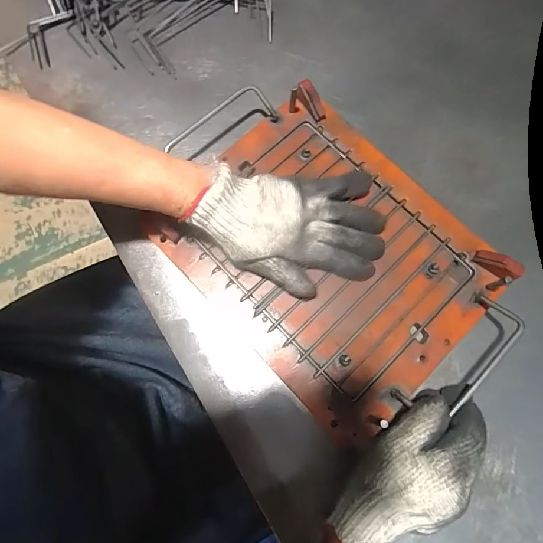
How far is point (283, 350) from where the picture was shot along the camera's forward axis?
0.349 metres

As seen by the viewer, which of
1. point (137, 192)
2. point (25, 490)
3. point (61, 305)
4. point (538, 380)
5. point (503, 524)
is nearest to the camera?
point (25, 490)

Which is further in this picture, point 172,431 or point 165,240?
point 172,431

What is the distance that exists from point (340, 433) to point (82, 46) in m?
0.526

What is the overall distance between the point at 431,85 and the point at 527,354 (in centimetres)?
31.7

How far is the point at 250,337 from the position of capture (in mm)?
353

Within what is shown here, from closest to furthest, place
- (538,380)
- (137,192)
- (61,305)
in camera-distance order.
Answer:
(137,192), (538,380), (61,305)

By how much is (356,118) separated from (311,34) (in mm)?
132

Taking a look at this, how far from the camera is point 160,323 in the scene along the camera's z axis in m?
0.371

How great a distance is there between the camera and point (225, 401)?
351 mm

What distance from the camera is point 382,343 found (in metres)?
0.353

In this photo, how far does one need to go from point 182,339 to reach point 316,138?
25.9 centimetres

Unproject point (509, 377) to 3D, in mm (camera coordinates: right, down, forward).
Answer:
(245, 109, 377)

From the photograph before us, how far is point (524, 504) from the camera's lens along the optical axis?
0.331 meters

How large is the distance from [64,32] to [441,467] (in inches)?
23.94

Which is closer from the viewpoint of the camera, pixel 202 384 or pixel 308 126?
pixel 202 384

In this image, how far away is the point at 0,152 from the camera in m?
0.241

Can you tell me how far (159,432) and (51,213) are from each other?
3.220ft

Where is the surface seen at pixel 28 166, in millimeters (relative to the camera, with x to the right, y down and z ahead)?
(-168, -72, 252)

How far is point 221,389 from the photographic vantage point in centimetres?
35.3

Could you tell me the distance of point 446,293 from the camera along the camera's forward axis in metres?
0.365

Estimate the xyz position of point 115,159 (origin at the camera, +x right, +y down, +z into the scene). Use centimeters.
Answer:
(-12.0, -8.6, 28.1)

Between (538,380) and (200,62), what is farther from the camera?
(200,62)
